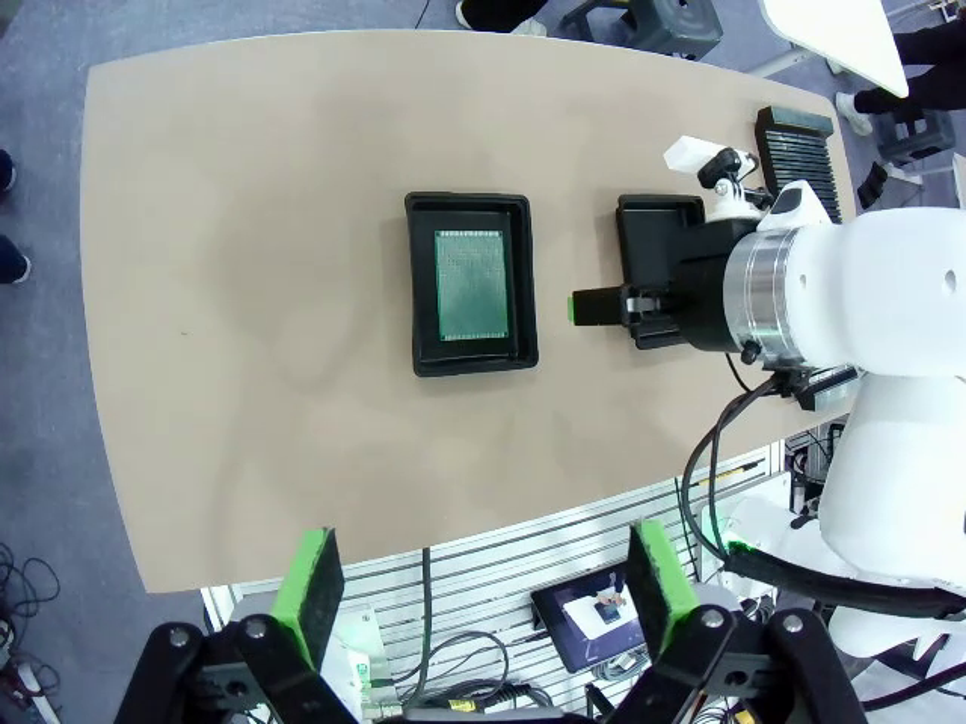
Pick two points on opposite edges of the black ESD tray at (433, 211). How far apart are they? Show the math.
Physical span ≈ 19.1 cm
Edge pixels: (468, 193), (476, 372)
Apparent span = √((476 - 468)² + (372 - 193)²) = 179 px
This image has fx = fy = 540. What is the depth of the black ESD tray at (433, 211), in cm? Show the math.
Distance = focal length · physical span / apparent span = 540 · 19.1 / 179 = 57.6 cm
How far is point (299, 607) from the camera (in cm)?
10.7
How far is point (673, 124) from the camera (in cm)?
66.8
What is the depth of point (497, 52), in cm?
57.9
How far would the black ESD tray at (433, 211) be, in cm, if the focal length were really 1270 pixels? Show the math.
Distance = focal length · physical span / apparent span = 1270 · 19.1 / 179 = 135.5 cm
